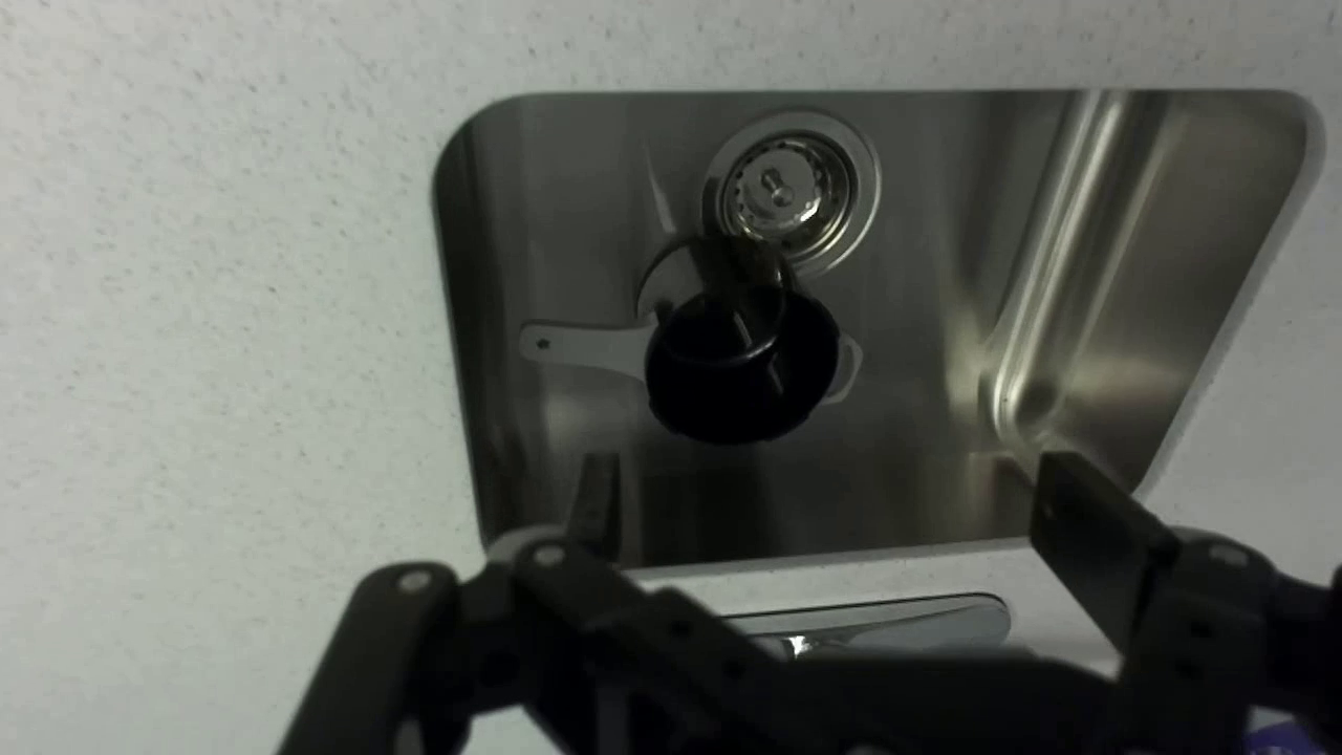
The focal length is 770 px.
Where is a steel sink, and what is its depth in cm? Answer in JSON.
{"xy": [1042, 262], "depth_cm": 50.6}
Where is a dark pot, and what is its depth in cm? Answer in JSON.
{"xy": [734, 392], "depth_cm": 50.6}
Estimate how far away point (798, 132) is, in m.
0.47
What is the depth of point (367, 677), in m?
0.09
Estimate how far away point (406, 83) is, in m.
0.27
